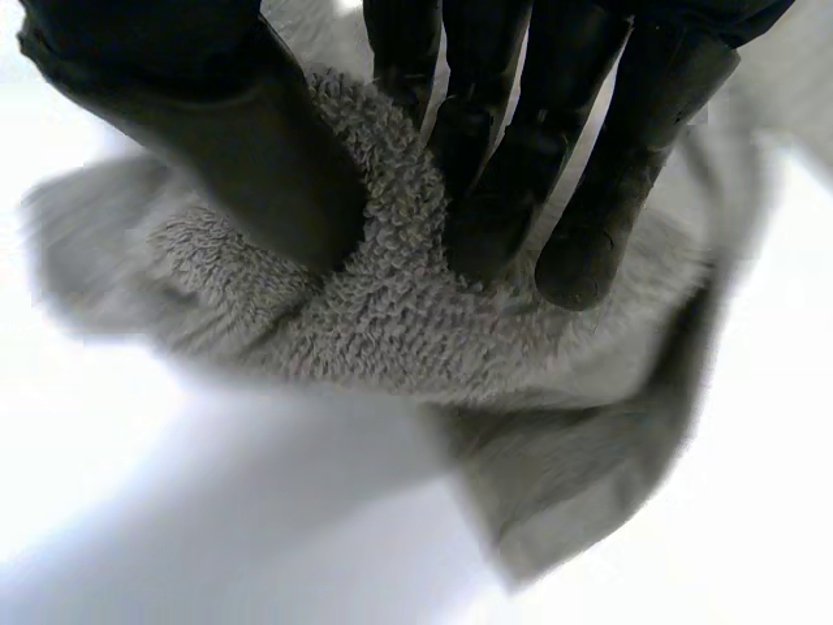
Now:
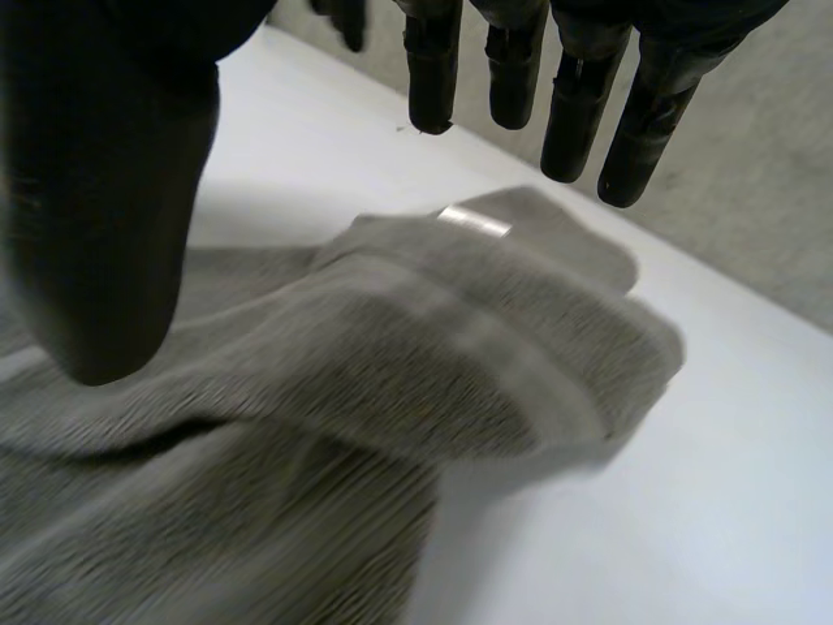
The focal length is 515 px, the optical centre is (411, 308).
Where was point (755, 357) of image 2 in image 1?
out of view
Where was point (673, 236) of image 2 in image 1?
out of view
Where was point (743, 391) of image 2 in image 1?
out of view
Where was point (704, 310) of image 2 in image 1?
out of view
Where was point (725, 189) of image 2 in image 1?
out of view
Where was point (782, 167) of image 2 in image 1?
out of view
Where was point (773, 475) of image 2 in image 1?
out of view
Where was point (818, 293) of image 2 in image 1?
out of view
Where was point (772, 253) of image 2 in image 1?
out of view
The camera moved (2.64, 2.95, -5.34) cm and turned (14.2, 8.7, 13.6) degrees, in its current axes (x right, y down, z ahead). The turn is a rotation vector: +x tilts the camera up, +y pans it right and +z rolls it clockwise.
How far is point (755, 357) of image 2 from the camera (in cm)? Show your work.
Same point in image 1: out of view, so can't triangulate
Depth: about 48.6 cm
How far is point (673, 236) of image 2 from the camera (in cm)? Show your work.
Same point in image 1: out of view, so can't triangulate
Depth: about 69.9 cm
